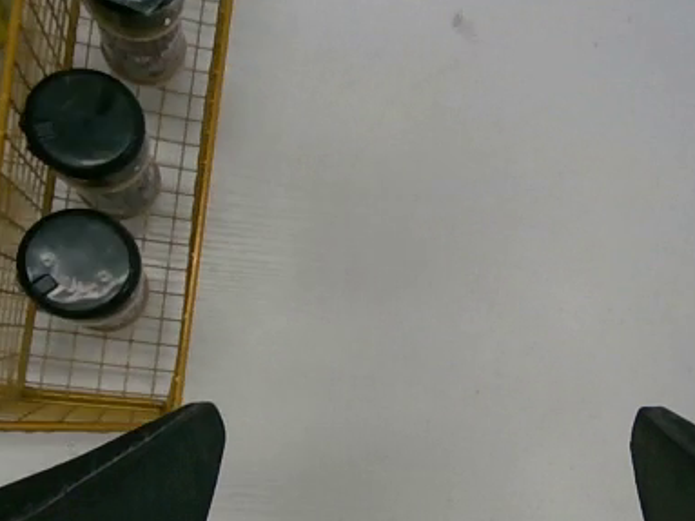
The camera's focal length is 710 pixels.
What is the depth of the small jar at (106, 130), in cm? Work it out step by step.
Real size: about 4.0 cm
Opposite edges: (64, 177), (137, 98)
Apparent size = sqrt((137 - 64)^2 + (177 - 98)^2) = 108 px
Depth = focal length * real size / apparent size = 710 * 4.0 / 108 = 26.3 cm
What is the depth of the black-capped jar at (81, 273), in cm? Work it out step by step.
Real size: about 4.1 cm
Opposite edges: (67, 318), (102, 213)
Apparent size = sqrt((102 - 67)^2 + (318 - 213)^2) = 111 px
Depth = focal length * real size / apparent size = 710 * 4.1 / 111 = 26.2 cm
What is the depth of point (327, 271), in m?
0.440
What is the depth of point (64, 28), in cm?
37.9
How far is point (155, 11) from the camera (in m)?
0.273
